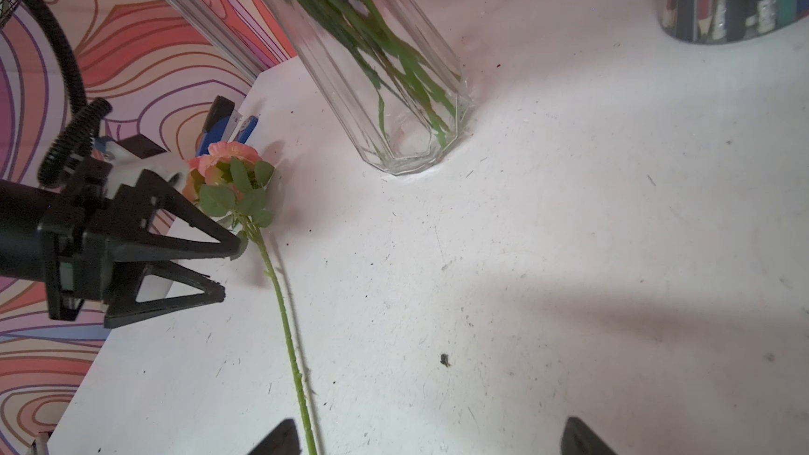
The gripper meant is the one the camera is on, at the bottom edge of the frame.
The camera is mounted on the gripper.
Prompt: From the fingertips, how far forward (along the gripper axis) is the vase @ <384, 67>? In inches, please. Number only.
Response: 7.4

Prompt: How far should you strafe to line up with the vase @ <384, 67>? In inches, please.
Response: 1.4 left

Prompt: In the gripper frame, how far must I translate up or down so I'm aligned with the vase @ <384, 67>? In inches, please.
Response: 3.9 up

